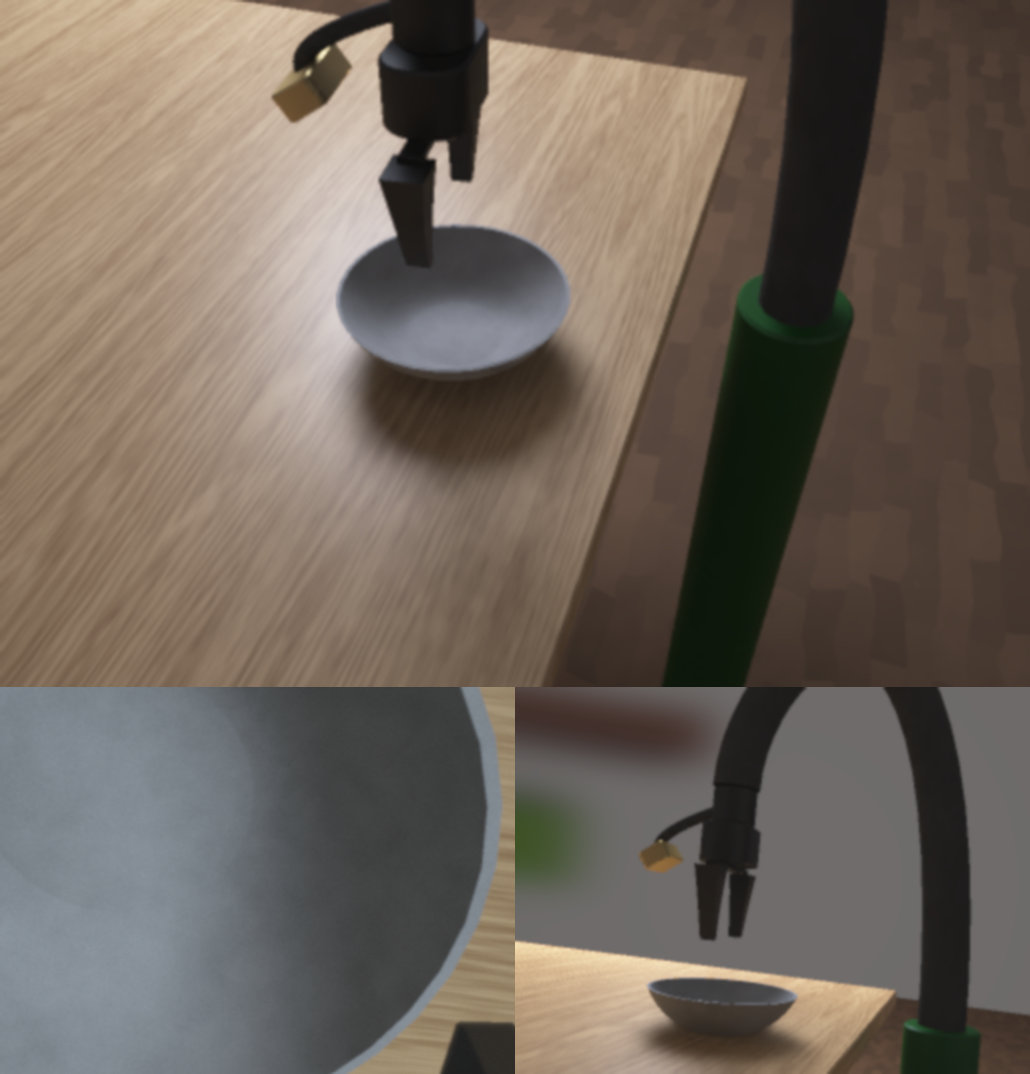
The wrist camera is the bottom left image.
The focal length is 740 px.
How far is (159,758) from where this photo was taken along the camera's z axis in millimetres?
191

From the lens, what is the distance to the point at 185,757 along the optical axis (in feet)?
0.628

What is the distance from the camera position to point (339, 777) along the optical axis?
188 millimetres

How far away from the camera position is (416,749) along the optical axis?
0.168 metres

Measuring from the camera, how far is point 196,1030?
21.8cm

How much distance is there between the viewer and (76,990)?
219mm

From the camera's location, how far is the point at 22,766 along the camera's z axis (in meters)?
0.189
